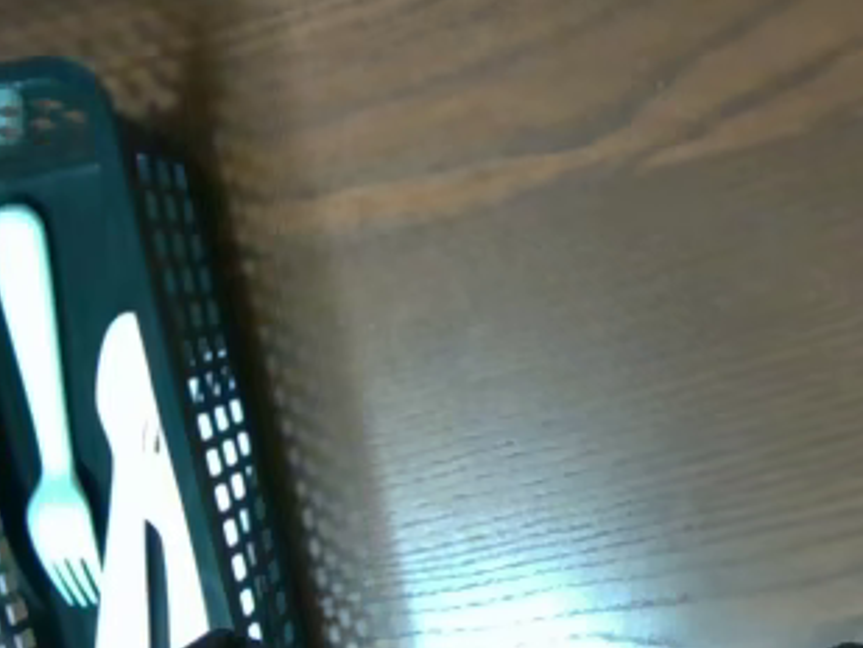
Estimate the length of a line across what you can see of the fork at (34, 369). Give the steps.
Real size ~ 15.6 cm
Edge pixels: (7, 205), (73, 604)
Apparent size = sqrt((73 - 7)**2 + (604 - 205)**2) = 404 px
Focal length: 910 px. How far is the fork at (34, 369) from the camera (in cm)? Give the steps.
Distance = focal length * real size / apparent size = 910 * 15.6 / 404 = 35.1 cm
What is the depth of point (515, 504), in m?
0.348
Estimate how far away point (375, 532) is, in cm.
35.5
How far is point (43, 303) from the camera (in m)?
0.341
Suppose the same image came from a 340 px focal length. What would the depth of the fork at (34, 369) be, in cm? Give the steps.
Distance = focal length * real size / apparent size = 340 * 15.6 / 404 = 13.1 cm
